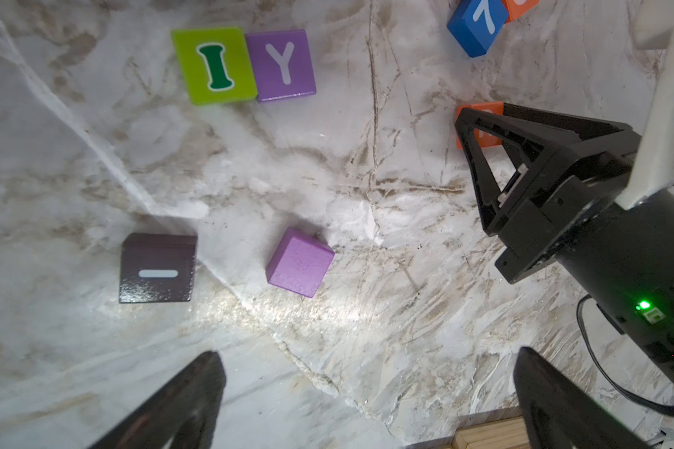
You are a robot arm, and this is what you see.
the plain purple cube located at (x=300, y=263) vs the block located at (x=213, y=53) closer to fingers ... The plain purple cube.
